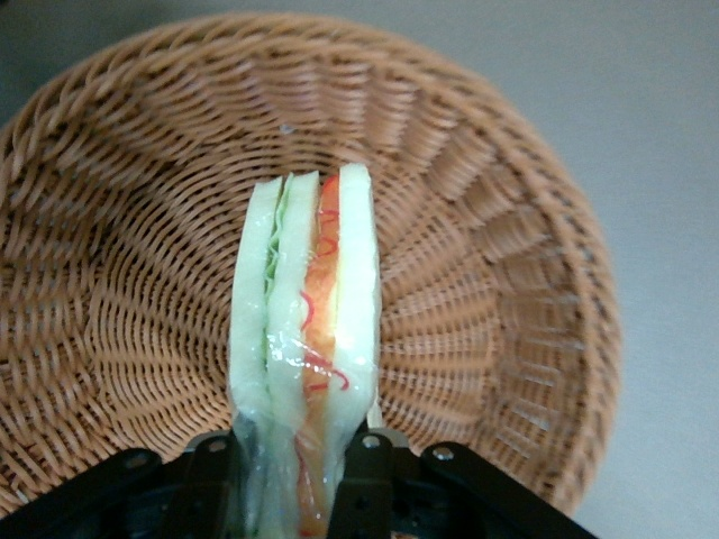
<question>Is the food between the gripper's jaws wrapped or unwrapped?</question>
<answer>Wrapped in clear plastic</answer>
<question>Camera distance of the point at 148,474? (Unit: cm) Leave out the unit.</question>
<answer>10.4</answer>
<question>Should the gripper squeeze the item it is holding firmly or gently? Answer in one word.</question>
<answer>Gently</answer>
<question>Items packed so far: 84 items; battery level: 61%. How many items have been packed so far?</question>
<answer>84 items have been packed so far.</answer>
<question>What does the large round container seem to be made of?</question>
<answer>Woven wicker</answer>
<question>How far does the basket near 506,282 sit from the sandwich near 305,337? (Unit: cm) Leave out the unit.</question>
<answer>11.7</answer>
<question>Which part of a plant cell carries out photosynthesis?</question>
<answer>The chloroplast</answer>
